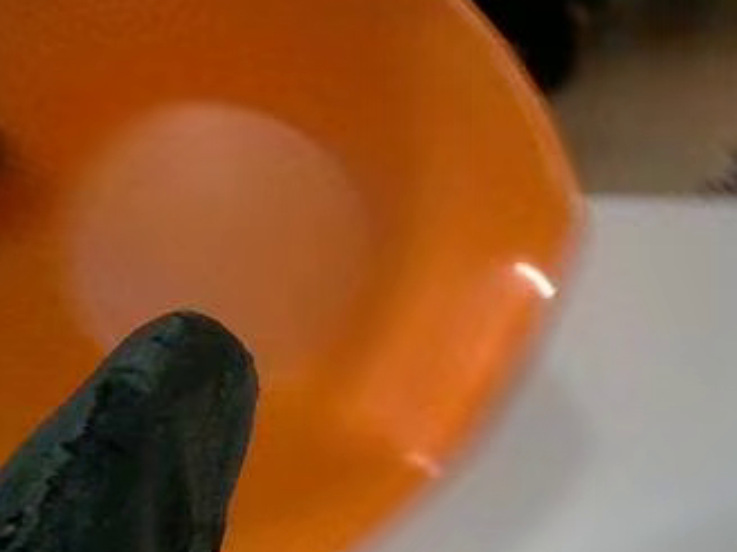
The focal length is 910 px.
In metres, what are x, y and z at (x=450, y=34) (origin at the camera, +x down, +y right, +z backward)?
(-0.067, 0.023, -0.256)

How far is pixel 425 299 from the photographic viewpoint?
0.898 ft

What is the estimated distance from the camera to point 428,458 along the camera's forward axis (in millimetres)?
250

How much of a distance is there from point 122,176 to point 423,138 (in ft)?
0.294

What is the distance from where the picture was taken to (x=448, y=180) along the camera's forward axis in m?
0.272

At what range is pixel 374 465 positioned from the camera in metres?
0.257

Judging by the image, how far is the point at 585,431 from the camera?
0.405m

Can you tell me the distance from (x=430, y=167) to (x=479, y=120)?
0.072ft

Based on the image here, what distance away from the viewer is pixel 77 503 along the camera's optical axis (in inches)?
2.72

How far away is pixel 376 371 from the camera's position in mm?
274

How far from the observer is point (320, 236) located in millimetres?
283

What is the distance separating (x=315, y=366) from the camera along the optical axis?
28.1 centimetres

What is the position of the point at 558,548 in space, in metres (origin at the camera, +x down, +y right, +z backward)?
(0.106, 0.073, -0.343)

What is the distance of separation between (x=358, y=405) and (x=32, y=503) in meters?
0.207

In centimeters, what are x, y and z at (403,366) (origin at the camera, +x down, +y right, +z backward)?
(2.7, 1.0, -27.0)
